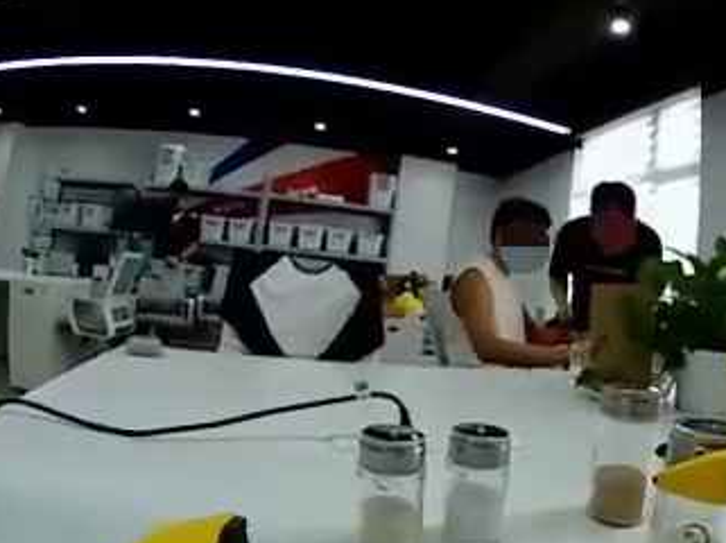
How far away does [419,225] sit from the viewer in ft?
17.135

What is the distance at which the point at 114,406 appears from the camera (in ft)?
1.847

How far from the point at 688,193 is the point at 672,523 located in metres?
3.236

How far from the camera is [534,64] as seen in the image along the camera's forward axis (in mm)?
3238

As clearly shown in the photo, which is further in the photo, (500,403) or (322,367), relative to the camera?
(322,367)

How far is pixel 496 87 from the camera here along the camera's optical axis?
375.6cm

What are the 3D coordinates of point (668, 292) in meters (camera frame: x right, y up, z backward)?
(0.629, -0.038, -0.842)

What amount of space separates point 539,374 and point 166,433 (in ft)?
3.237

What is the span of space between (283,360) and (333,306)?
29.7 cm

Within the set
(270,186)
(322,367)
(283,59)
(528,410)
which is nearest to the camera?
(528,410)

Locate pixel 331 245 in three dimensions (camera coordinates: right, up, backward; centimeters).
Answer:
(-34.0, 27.2, -502.6)

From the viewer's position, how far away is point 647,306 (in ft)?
2.735

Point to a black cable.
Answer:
(202, 426)

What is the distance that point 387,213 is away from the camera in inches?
203.67

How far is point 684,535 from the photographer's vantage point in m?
0.174

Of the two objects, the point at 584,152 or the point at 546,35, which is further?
the point at 584,152

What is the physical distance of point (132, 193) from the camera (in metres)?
3.426

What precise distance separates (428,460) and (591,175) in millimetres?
4026

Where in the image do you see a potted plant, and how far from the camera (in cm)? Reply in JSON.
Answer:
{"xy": [722, 317], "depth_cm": 68.1}
